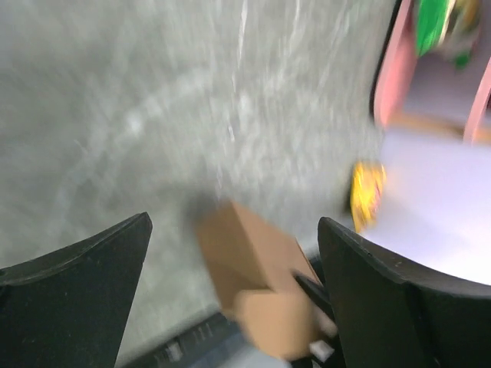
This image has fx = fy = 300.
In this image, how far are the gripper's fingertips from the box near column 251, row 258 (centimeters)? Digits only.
11.3
